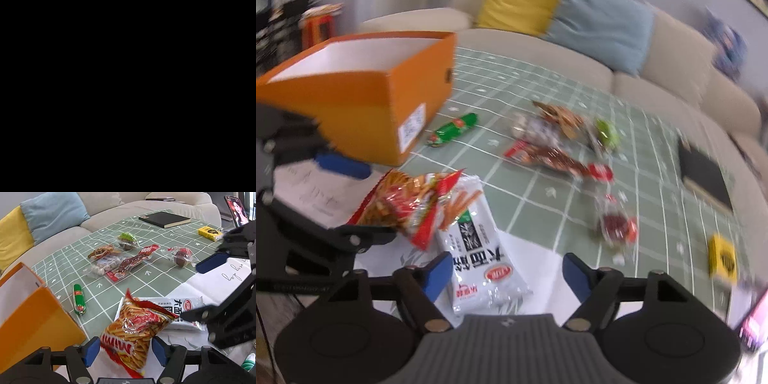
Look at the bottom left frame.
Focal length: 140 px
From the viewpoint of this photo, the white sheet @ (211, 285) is 22.9 centimetres away.
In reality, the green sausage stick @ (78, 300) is 2.2 centimetres wide.
